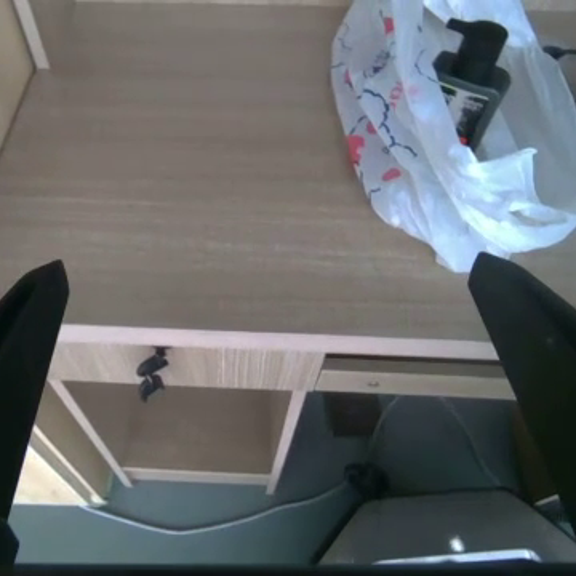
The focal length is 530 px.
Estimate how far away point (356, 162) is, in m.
0.483
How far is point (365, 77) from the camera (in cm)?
48.7
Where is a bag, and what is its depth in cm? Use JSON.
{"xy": [458, 176], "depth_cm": 35.2}
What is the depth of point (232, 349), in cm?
46.3
